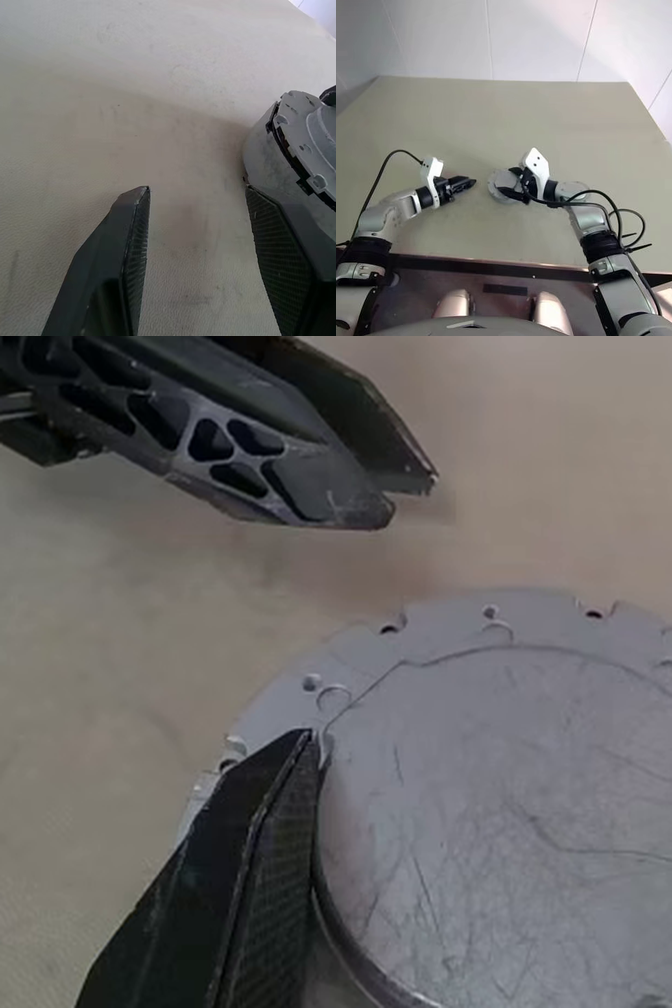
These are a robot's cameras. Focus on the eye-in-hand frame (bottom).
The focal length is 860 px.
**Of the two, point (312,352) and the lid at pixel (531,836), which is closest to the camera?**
The lid at pixel (531,836).

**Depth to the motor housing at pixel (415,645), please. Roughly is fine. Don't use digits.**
Twelve centimetres.

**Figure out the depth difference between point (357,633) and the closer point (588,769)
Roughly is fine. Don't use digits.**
Two centimetres.

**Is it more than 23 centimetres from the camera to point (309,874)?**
No.

